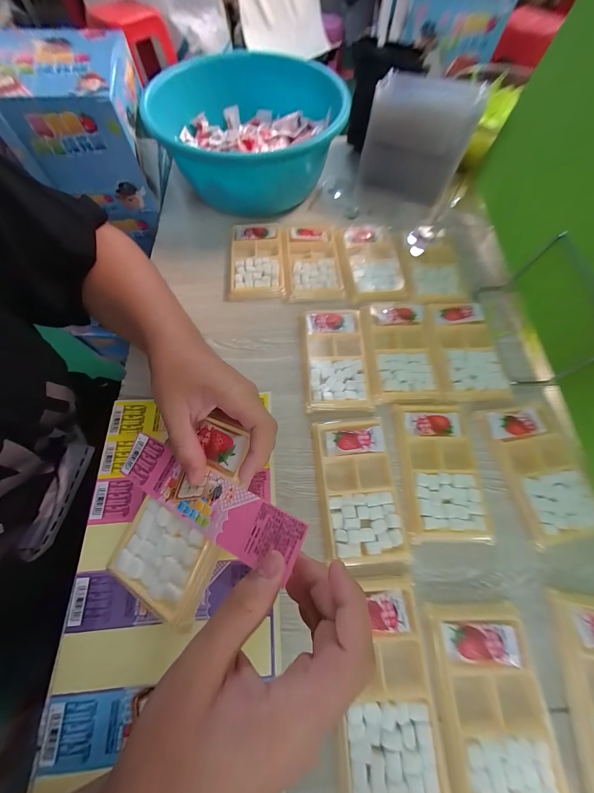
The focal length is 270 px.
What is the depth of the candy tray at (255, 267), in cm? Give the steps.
Endpoints: (254, 224), (254, 299)
Physical size: about 11.0 cm
Apparent size = 299 - 224 = 75 px
Depth = focal length * physical size / apparent size = 270 * 11.0 / 75 = 39.6 cm
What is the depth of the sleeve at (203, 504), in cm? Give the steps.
Endpoints: (127, 456), (297, 556)
Physical size: about 14.4 cm
Apparent size = sqrt((297 - 127)^2 + (556 - 456)^2) = 197 px
Depth = focal length * physical size / apparent size = 270 * 14.4 / 197 = 19.7 cm
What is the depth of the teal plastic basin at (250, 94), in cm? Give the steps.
Endpoints: (138, 107), (351, 107)
Physical size: about 33.0 cm
Apparent size = 351 - 138 = 213 px
Depth = focal length * physical size / apparent size = 270 * 33.0 / 213 = 41.8 cm
